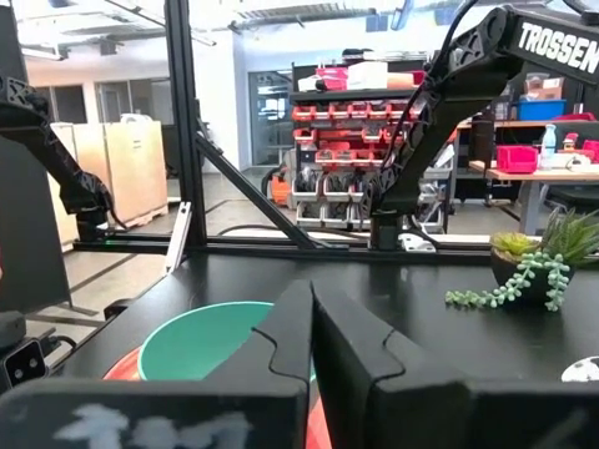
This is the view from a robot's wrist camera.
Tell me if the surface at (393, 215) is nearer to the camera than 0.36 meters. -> no
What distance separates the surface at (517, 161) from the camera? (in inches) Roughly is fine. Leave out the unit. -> 84
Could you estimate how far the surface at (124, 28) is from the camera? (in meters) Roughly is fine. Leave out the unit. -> 4.48
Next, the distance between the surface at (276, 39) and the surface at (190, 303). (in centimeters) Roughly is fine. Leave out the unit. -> 475
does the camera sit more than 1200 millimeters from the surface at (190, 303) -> no
